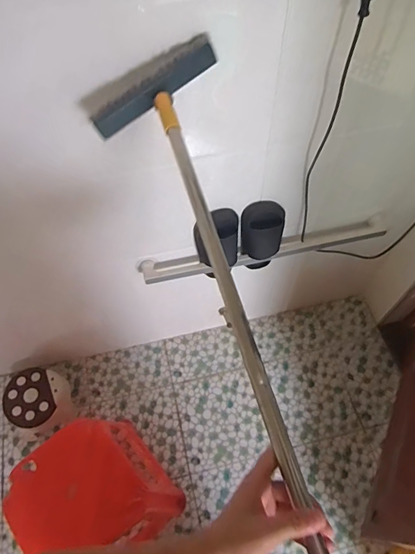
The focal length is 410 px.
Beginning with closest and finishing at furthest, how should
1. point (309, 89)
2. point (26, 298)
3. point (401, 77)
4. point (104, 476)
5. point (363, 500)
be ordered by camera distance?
point (309, 89) → point (104, 476) → point (401, 77) → point (363, 500) → point (26, 298)

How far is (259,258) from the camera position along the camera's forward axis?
108.2 cm

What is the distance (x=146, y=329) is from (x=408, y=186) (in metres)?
1.016

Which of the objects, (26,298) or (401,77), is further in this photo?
(26,298)

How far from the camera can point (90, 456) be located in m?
0.968

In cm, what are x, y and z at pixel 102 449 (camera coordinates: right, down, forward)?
(-25.3, 41.5, 97.8)

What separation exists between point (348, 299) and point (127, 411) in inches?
38.28

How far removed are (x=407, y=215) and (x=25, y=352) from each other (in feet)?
4.603

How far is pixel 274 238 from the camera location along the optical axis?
3.512ft

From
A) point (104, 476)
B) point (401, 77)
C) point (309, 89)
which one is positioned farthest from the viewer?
point (401, 77)

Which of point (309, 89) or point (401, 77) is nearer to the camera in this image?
point (309, 89)

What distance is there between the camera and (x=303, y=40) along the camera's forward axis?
661 mm

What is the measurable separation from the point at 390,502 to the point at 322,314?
2.201 feet

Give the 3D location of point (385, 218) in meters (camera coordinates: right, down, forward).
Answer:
(0.501, -0.164, 1.141)

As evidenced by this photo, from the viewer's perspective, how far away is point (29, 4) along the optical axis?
0.930 m

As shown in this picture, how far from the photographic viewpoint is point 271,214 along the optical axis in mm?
1005

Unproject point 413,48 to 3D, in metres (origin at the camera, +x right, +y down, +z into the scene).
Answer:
(0.539, -0.599, 1.062)

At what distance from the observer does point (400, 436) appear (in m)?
1.316

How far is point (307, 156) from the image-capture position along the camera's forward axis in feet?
2.894

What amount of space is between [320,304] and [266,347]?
0.297 m

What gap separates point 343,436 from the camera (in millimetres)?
1416

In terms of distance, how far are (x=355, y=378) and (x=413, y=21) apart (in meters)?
1.126

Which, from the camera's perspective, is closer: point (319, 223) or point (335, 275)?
point (319, 223)
